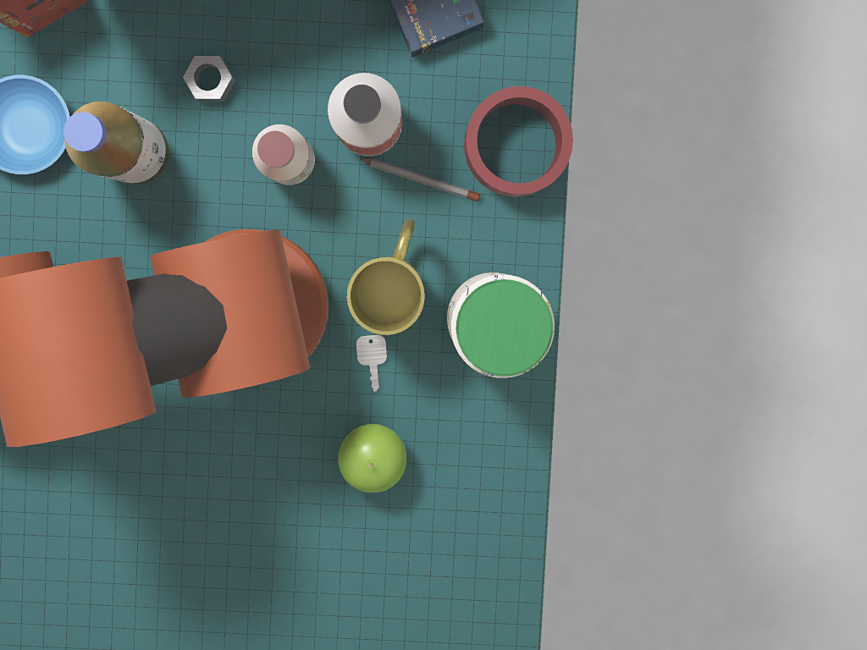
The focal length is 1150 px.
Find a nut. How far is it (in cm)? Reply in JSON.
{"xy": [195, 73], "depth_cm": 104.1}
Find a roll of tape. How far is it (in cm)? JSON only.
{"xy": [543, 107], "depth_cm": 103.3}
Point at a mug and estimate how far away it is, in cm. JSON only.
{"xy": [387, 290], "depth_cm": 106.9}
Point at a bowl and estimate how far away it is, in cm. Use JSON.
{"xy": [30, 124], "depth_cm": 105.5}
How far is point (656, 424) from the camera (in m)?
1.821
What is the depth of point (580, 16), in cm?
177.9
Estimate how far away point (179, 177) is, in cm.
106.4
